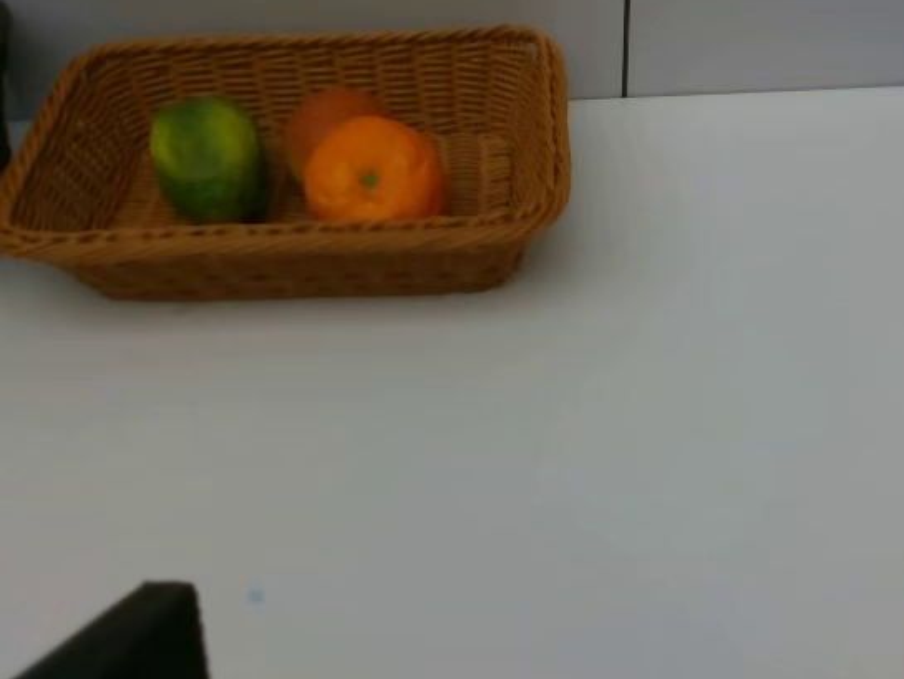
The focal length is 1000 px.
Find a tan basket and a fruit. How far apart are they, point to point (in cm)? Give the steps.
Tan basket: pixel (83, 208), depth ≈ 57.2 cm
Fruit: pixel (208, 155), depth ≈ 53.8 cm
Gap in the image plane ≈ 8.4 cm
Depth gap = 57.2 − 53.8 = 3.4 cm
Distance = √(gap in the image plane² + depth gap²) = √(8.4² + 3.4²) = 9.1 cm
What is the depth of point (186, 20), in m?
0.644
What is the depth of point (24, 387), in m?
0.521
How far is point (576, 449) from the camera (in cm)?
47.4
